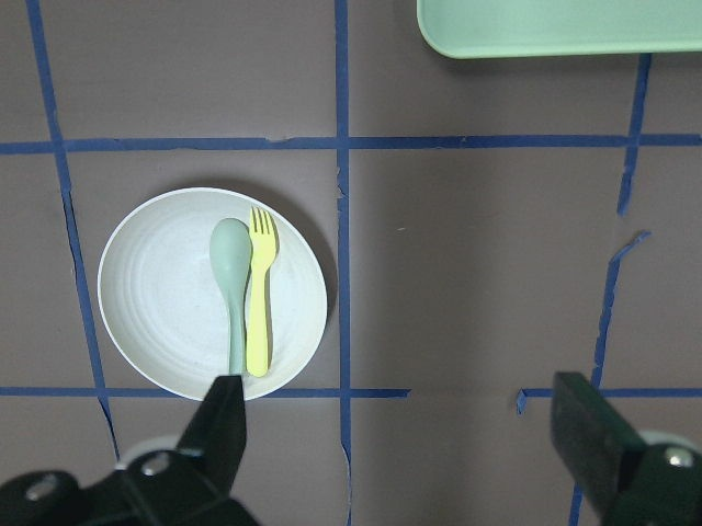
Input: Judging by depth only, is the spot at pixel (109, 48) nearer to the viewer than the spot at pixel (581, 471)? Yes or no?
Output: No
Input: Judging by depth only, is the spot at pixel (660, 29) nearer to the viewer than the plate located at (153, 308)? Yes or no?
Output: Yes
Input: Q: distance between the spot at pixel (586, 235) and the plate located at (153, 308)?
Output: 391 mm
